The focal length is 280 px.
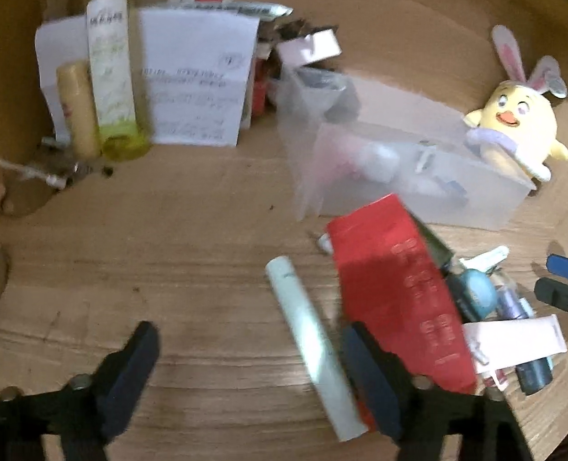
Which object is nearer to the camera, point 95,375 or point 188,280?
point 95,375

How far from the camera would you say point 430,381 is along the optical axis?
0.07 metres

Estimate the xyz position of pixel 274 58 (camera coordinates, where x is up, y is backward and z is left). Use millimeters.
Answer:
(201, -283, 5)

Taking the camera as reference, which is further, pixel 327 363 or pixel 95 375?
pixel 327 363

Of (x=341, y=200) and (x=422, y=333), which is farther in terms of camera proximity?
(x=341, y=200)

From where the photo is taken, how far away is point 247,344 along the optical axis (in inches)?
5.40

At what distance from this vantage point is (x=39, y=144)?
227 millimetres

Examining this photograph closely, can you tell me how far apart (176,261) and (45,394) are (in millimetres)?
120

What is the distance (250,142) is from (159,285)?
184mm

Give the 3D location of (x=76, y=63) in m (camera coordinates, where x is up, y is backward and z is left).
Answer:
(0.149, -0.157, 0.167)

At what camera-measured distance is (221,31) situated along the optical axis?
0.622ft

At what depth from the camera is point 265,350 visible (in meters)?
0.14

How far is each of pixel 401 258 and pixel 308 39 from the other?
0.27m

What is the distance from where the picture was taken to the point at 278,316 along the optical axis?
0.498 feet

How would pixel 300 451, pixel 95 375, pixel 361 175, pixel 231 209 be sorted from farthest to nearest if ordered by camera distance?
pixel 231 209 → pixel 361 175 → pixel 300 451 → pixel 95 375

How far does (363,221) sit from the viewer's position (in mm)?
172

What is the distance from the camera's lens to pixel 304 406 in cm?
11.8

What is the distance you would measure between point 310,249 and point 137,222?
12.5cm

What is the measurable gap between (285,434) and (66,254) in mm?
178

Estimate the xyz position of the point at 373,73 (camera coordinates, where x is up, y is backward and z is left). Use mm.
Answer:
(243, -371, -143)

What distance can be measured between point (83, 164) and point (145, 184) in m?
0.08

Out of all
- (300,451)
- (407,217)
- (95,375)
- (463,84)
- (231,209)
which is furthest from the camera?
(463,84)

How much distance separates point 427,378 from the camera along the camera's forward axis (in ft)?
0.23
